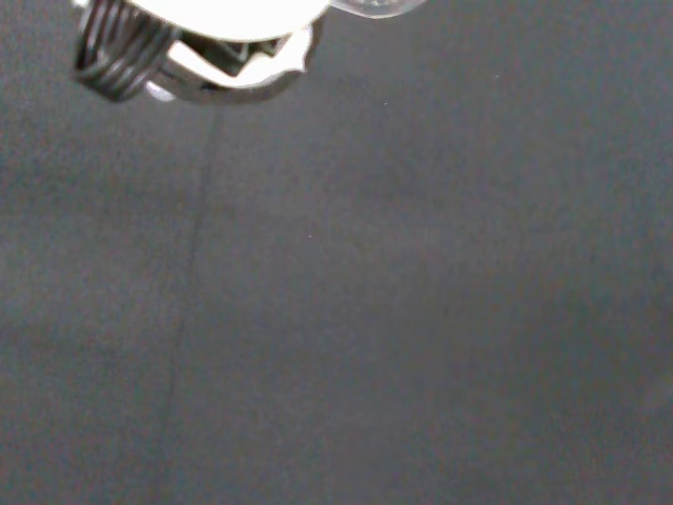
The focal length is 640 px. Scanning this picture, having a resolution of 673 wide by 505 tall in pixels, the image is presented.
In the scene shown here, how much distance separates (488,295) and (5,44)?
221 millimetres

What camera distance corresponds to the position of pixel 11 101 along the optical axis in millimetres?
245

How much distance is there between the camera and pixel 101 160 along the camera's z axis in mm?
247

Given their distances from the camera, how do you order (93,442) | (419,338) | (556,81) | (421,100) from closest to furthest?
(93,442), (419,338), (421,100), (556,81)

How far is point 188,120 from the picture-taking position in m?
0.267

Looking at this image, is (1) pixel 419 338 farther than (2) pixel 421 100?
No

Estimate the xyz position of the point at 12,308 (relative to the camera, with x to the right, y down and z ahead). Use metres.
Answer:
(-0.108, 0.018, 0.214)

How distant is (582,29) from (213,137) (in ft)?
0.792

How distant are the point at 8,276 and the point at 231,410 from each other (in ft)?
0.287

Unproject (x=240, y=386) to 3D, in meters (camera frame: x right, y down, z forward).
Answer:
(-0.035, 0.047, 0.226)

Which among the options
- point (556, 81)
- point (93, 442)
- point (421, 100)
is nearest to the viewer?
point (93, 442)

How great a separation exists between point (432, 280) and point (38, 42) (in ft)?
0.614

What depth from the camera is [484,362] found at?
26.3 centimetres

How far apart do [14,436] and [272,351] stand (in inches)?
3.39

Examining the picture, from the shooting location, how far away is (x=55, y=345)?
21.3 cm

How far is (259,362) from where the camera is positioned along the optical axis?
0.232 metres

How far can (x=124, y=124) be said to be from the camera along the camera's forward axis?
0.256 m

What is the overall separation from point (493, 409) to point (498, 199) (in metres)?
0.101

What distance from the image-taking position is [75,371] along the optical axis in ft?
0.694

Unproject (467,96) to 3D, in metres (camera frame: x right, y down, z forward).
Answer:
(0.065, -0.080, 0.327)

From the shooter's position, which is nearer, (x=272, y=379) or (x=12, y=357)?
(x=12, y=357)

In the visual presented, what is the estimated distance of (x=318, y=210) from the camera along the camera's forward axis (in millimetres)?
268

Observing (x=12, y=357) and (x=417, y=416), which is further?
(x=417, y=416)
